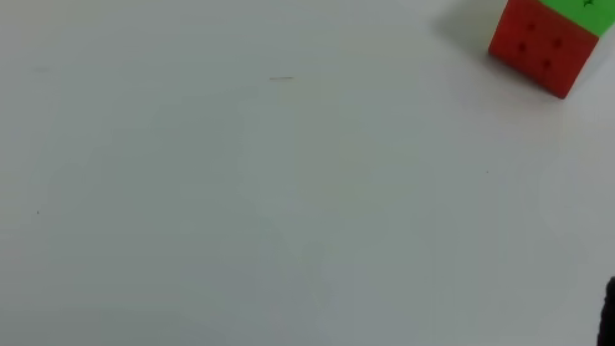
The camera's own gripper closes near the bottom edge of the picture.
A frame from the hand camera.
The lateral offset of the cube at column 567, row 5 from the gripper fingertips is 16.0 cm to the right.
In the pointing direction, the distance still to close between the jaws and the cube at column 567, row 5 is 30.3 cm.
